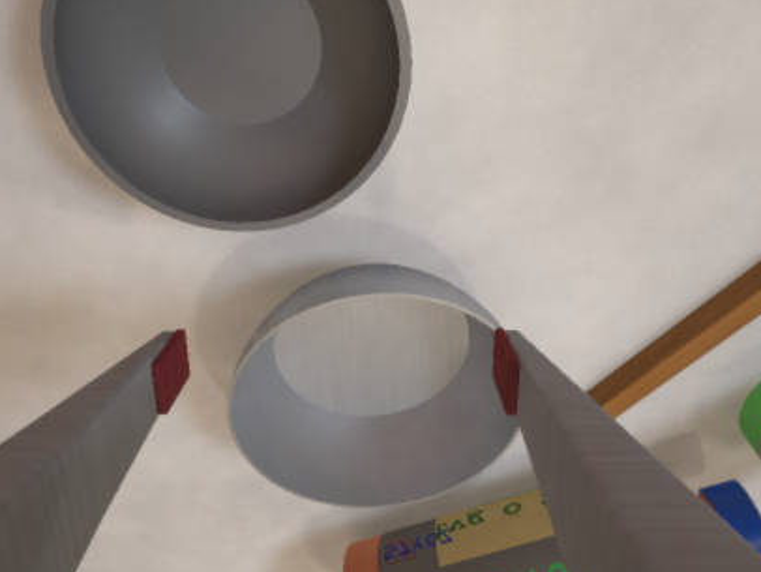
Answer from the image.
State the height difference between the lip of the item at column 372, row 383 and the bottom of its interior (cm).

3.1 centimeters

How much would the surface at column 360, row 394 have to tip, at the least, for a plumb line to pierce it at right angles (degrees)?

0°

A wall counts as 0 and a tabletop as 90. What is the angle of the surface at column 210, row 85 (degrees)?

90°

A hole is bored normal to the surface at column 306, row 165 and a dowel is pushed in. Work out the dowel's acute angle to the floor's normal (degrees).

47°

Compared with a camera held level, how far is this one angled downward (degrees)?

54°

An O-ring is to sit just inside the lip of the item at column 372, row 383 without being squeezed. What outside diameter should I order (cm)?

9.0 centimeters

